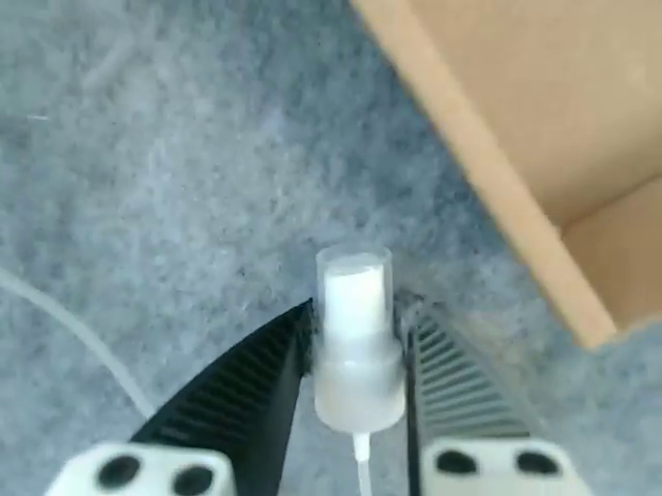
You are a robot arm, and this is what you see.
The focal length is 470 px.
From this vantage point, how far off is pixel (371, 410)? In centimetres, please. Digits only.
11.0
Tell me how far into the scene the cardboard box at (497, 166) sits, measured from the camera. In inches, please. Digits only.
2.4
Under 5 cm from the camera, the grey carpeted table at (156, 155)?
no
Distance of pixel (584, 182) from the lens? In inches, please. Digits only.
3.9
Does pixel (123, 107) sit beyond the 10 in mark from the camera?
no
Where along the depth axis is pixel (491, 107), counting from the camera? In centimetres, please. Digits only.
9.6
